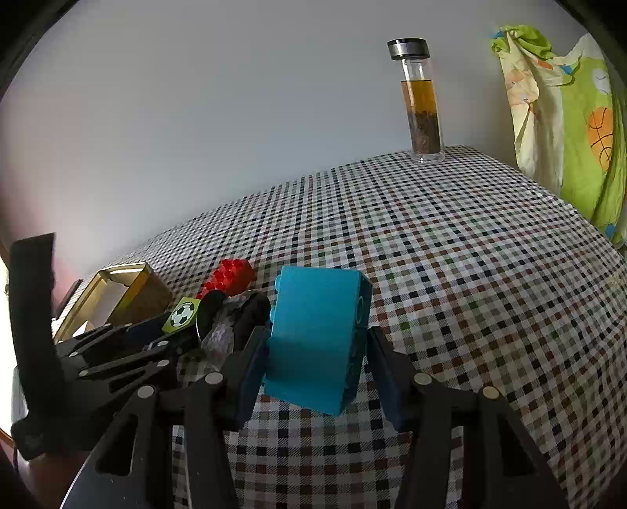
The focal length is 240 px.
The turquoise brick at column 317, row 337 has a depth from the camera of 97 mm.
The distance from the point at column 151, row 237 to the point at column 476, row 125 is 749 mm.
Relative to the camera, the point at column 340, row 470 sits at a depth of 93 mm.
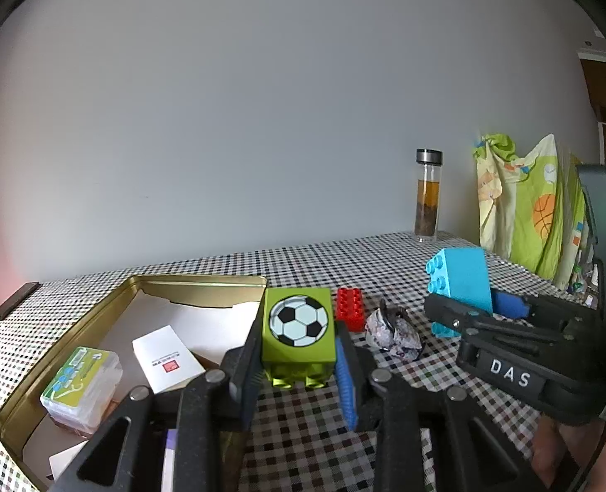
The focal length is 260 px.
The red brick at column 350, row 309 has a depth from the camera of 274 mm.
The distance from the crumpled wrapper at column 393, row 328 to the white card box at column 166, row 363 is 195 mm.
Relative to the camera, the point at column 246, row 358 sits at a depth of 83 mm.
